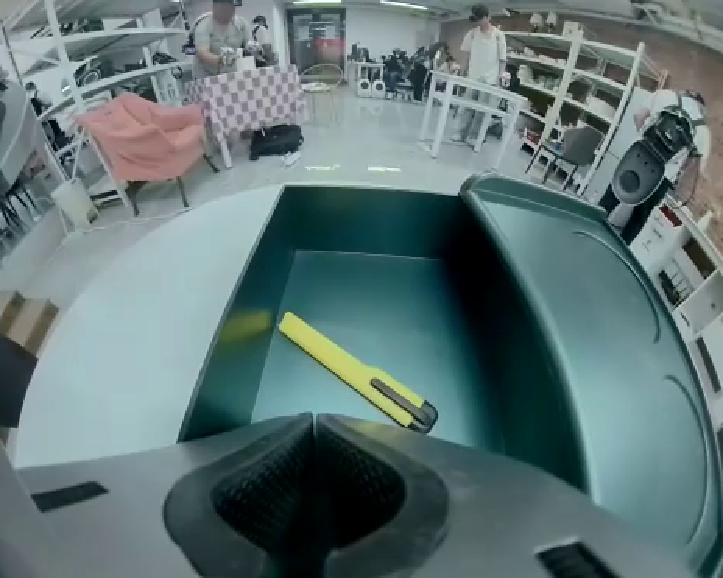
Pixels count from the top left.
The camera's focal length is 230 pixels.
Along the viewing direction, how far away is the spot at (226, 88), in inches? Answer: That's 55.0 in.
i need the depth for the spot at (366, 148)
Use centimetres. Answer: Roughly 238.9 cm from the viewpoint.
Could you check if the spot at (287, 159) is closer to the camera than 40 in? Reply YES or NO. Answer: NO
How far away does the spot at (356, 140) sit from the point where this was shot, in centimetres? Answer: 254.2 cm from the camera.
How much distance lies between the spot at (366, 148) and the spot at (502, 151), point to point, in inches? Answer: Roughly 57.6 in.
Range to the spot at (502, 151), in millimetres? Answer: Somewhere near 2240 mm.
